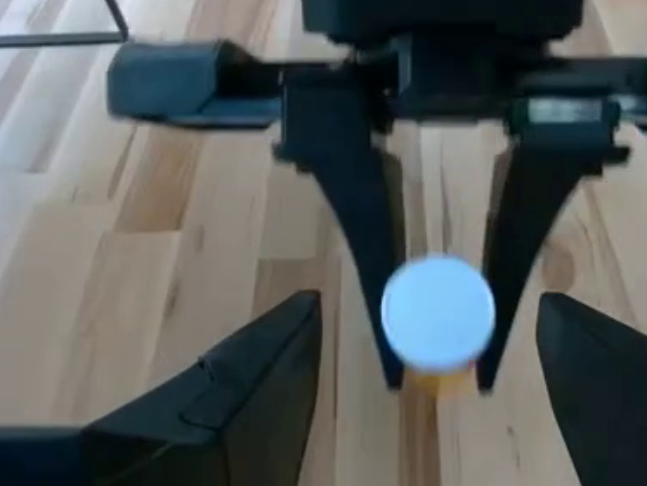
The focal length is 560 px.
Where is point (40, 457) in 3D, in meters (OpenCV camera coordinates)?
(-0.017, 0.013, 0.037)

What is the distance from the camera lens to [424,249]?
28.9 cm

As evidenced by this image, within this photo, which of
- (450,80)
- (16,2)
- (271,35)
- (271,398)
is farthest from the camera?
(16,2)

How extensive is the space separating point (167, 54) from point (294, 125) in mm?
43

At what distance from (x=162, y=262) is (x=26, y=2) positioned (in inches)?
11.28

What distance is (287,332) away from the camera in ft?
0.283

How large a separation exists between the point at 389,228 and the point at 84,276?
0.680 feet

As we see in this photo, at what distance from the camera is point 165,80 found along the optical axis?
16.2 centimetres

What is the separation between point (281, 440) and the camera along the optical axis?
0.079 meters

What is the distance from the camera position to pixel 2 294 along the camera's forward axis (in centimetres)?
30.7

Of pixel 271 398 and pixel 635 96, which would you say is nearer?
pixel 271 398

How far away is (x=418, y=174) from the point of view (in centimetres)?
31.6

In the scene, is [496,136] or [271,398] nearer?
[271,398]

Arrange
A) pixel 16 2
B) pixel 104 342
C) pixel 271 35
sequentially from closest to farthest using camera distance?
pixel 104 342 < pixel 271 35 < pixel 16 2

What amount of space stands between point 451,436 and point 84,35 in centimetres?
37.5

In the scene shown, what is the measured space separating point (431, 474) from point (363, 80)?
6.50 inches

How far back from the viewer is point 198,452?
0.054m

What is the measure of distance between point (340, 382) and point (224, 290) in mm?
77

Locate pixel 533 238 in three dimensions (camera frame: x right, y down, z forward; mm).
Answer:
(59, -1, 151)

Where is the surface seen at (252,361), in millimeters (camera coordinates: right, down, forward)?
(-9, 16, 76)

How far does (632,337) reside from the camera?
80mm

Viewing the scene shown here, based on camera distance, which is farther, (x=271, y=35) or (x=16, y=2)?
(x=16, y=2)

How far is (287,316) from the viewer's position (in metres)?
0.093
